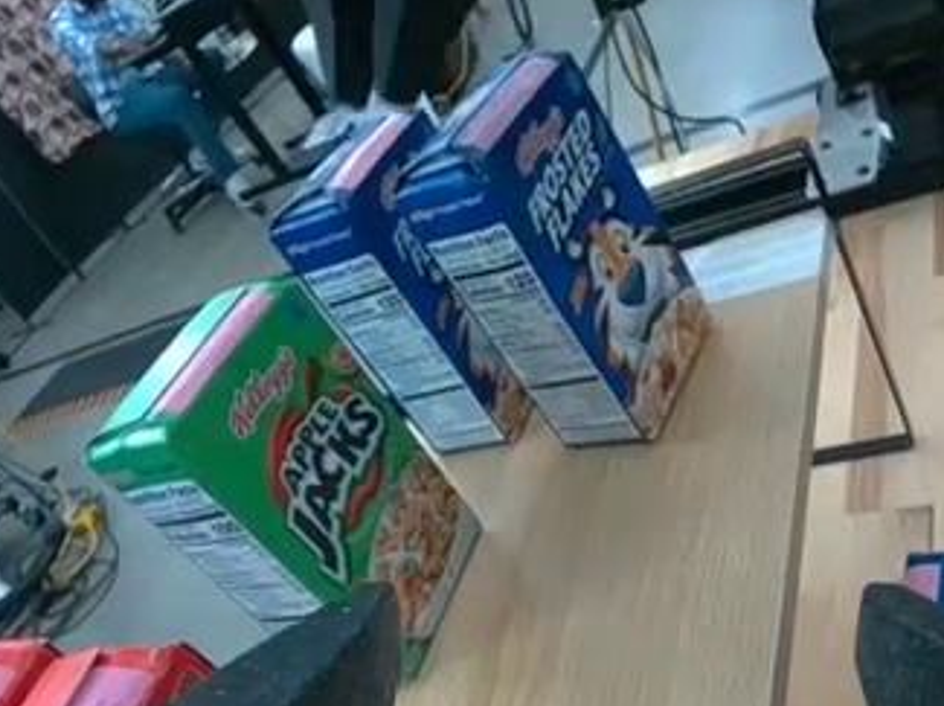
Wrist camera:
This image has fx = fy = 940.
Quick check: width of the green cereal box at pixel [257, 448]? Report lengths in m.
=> 0.079 meters
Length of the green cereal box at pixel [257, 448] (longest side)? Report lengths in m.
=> 0.126 meters
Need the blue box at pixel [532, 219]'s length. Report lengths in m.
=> 0.134 meters
